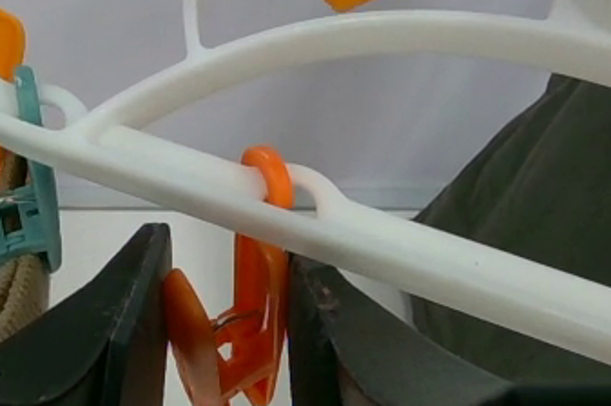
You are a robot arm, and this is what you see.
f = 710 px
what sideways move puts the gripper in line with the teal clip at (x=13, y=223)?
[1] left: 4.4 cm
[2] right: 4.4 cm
1
